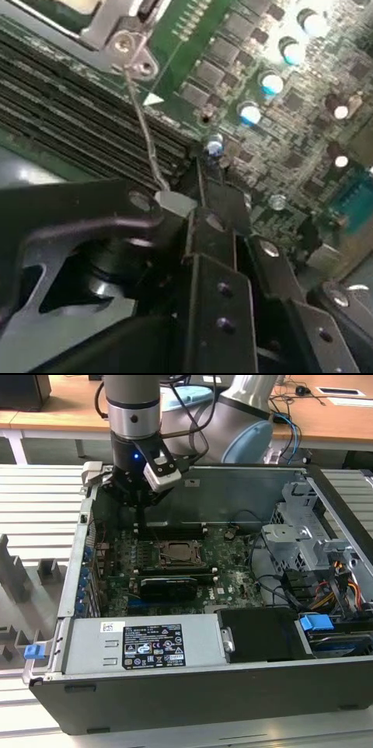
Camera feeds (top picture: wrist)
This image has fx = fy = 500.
Input: Tell me how far into the scene the surface at (89, 129) sits, measured from the camera.
Options: 21.2 cm | 11.2 cm
Output: 21.2 cm
Input: What depth does the camera see the surface at (354, 171) at?
Options: 41.4 cm | 22.2 cm | 11.9 cm | 6.4 cm
Output: 22.2 cm
Input: Based on this photo, what's the distance between the surface at (101, 139) and the surface at (16, 318)?
Options: 13.4 cm | 6.3 cm
Output: 13.4 cm
Input: The surface at (332, 368) or the surface at (101, 139): which one is nearer the camera?
Options: the surface at (101, 139) | the surface at (332, 368)
Output: the surface at (332, 368)
Input: From the camera's point of view, is the surface at (16, 318) or the surface at (39, 44) farther away?
Options: the surface at (39, 44) | the surface at (16, 318)
Output: the surface at (39, 44)
Input: What's the z-distance of the surface at (227, 122) from the camera?
Options: 21.2 cm | 9.8 cm
Output: 21.2 cm
